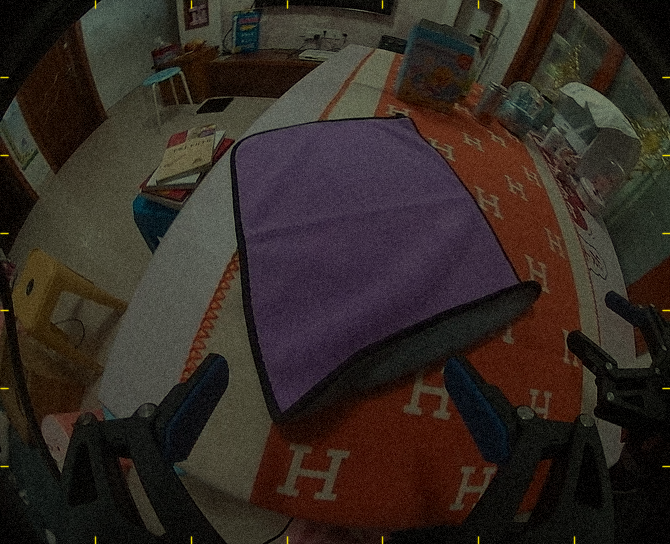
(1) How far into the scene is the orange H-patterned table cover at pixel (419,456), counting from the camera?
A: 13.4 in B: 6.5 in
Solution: B
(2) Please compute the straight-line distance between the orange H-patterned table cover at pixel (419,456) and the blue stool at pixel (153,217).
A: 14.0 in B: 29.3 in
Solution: B
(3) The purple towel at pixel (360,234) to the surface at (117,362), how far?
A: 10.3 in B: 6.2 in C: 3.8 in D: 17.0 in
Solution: A
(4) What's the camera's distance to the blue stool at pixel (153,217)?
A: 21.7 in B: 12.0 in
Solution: A
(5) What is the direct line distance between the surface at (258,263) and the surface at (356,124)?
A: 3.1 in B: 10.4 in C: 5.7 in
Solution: B
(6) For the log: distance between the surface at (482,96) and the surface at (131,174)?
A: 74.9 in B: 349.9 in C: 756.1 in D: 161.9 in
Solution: A
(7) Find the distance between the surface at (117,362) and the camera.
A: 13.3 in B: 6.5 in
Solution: B
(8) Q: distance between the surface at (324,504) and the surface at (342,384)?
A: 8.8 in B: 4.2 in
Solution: B
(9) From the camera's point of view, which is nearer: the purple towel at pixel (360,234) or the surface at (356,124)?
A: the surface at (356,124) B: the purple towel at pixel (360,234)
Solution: B
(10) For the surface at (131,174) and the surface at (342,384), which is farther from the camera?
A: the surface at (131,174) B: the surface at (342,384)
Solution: A
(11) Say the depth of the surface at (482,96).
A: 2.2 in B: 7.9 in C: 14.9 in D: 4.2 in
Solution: C
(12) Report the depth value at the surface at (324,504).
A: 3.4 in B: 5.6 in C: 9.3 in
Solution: B
